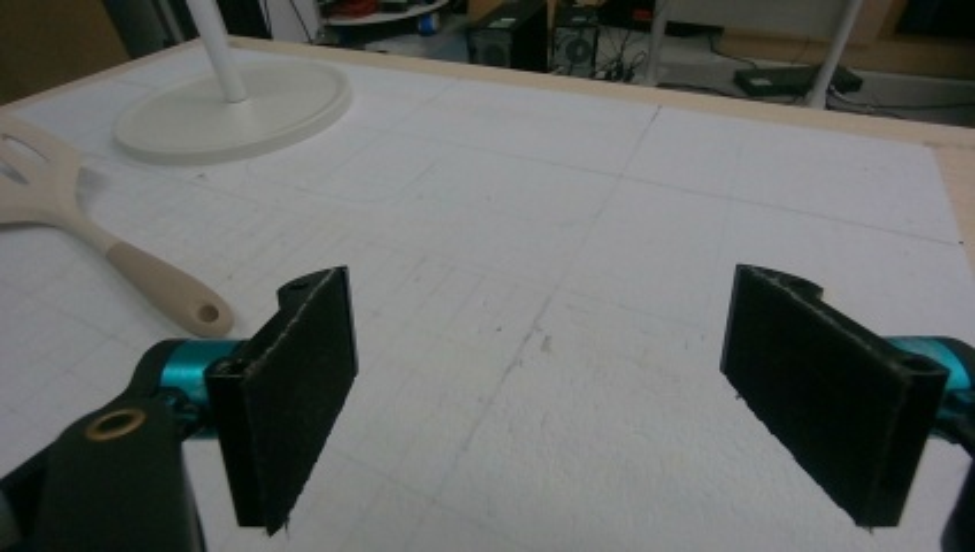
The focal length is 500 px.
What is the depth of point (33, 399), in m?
0.229
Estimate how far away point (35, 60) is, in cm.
151.7
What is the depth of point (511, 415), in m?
0.211
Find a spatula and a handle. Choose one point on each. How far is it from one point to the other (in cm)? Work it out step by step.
Spatula: pixel (37, 159), depth ≈ 38.6 cm
Handle: pixel (192, 304), depth ≈ 24.5 cm
Offset across the image ≈ 22.9 cm
Depth offset = 38.6 − 24.5 = 14.1 cm
Straight-line distance = √(offset across the image² + depth offset²) = √(22.9² + 14.1²) = 26.9 cm
